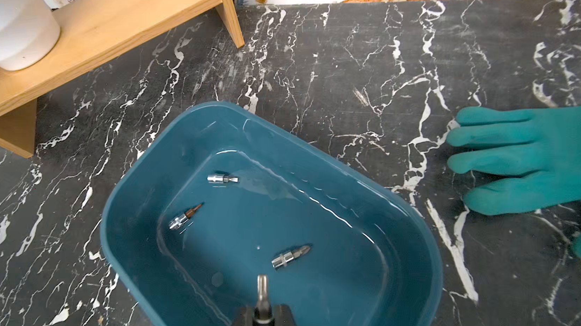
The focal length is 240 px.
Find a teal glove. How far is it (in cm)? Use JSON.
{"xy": [538, 159], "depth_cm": 19.6}
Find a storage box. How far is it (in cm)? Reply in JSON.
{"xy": [133, 203], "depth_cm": 23.0}
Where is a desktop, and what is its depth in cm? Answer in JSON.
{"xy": [337, 61], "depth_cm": 30.5}
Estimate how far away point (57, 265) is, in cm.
27.7
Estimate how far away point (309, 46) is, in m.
0.326
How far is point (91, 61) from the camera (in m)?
0.299
